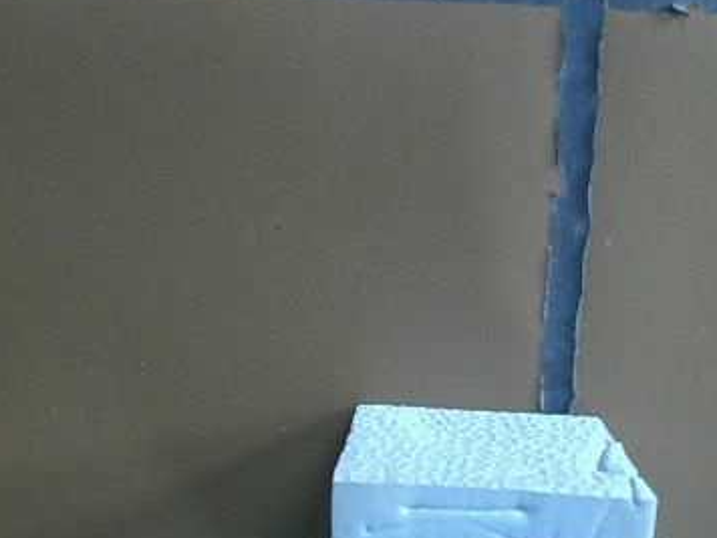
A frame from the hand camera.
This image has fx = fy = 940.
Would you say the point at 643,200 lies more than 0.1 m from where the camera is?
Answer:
yes
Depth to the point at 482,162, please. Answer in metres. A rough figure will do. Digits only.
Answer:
0.22
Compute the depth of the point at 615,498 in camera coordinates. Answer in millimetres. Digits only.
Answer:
164
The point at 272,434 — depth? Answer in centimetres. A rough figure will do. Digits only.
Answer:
23
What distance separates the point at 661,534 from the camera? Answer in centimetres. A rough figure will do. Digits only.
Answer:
22
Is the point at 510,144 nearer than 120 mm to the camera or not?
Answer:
no
